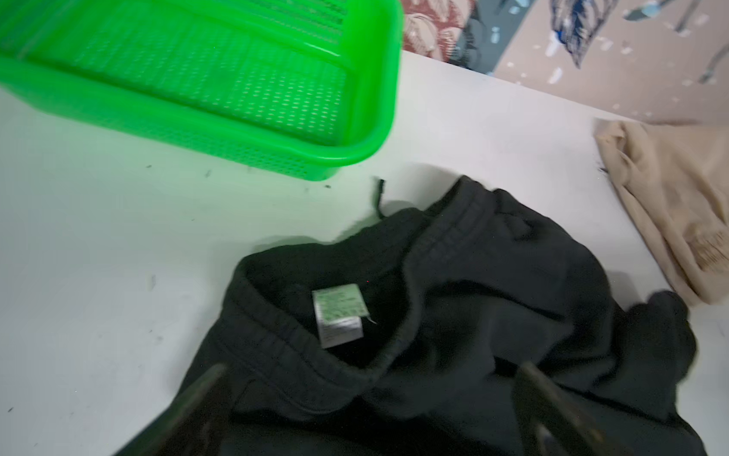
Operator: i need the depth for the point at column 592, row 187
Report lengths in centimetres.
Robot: Around 44.1 centimetres
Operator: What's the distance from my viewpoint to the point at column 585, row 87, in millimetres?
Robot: Around 515 millimetres
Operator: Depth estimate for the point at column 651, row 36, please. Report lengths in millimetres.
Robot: Around 434 millimetres
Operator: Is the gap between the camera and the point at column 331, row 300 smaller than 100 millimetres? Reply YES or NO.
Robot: NO
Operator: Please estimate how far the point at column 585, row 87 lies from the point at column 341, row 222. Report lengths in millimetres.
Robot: Around 532 millimetres
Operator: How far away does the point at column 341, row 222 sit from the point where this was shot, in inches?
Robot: Around 12.4 inches
